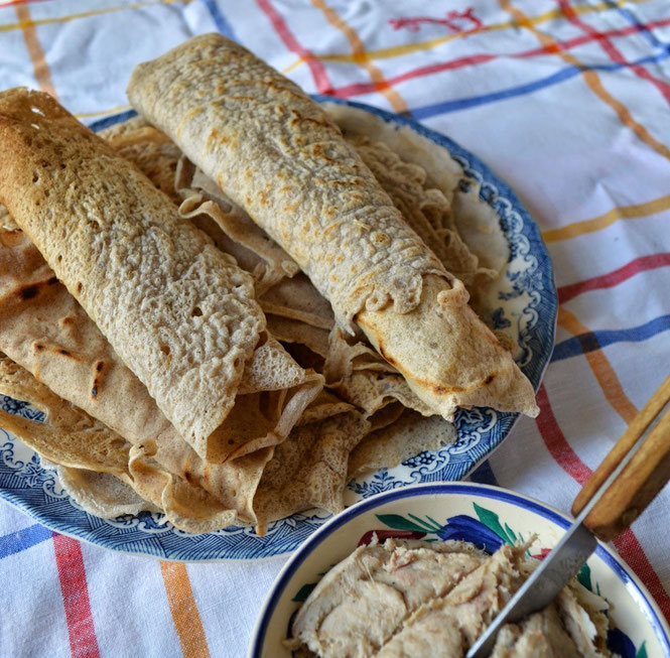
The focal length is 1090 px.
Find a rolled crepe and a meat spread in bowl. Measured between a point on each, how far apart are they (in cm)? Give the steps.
Rolled crepe: at (327, 219), depth ≈ 43.9 cm
Meat spread in bowl: at (440, 605), depth ≈ 34.8 cm
Gap in the image plane ≈ 13.8 cm
Depth gap = 43.9 - 34.8 = 9.1 cm
Total distance = sqrt(gap in the image plane^2 + depth gap^2) = sqrt(13.8^2 + 9.1^2) = 16.5 cm
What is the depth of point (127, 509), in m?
0.405
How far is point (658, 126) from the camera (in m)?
0.603
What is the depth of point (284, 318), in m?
0.452
